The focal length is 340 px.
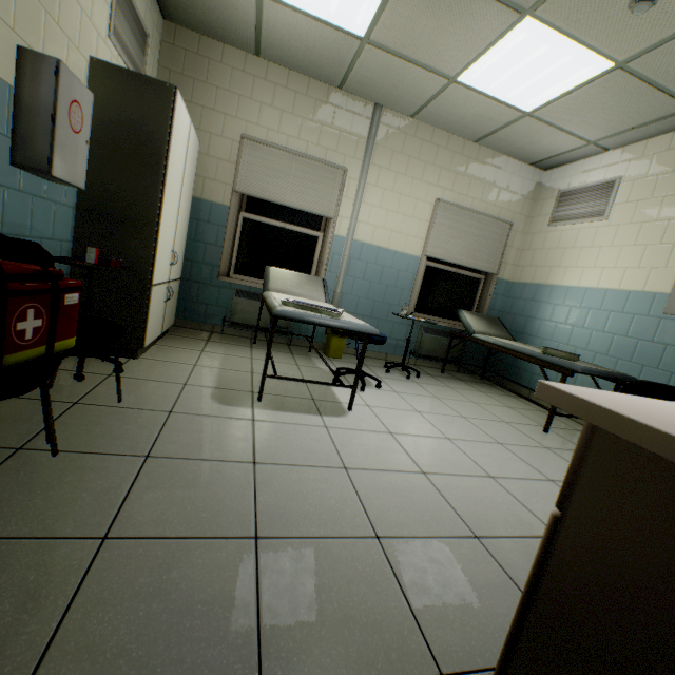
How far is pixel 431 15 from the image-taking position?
2.80 meters

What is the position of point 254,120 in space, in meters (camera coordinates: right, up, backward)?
(-0.99, 2.60, -4.04)

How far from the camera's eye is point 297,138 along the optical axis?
420 cm

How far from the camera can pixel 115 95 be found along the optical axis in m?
2.41

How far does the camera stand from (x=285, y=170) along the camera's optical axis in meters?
4.20

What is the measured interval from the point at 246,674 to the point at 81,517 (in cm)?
78

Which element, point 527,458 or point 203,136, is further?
point 203,136

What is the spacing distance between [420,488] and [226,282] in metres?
3.49

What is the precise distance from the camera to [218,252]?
4.25 m

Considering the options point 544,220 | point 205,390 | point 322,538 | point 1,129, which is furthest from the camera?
point 544,220

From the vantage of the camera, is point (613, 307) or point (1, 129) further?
point (613, 307)

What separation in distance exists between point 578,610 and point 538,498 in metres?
1.55

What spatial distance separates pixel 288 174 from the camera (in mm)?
4223

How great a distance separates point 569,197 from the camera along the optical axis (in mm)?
4625

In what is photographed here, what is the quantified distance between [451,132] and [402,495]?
475 cm

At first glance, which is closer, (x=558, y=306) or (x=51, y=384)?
(x=51, y=384)

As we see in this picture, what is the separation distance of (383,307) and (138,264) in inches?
126

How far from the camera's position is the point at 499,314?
549 cm

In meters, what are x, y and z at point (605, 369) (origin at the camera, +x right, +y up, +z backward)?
(2.66, -0.32, -3.34)

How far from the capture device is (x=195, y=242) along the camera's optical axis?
164 inches

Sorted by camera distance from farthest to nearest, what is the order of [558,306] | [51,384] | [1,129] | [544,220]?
[544,220] → [558,306] → [51,384] → [1,129]

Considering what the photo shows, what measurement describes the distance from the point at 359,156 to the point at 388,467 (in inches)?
156

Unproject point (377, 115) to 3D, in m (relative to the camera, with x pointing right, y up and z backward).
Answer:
(0.51, 2.84, -4.32)
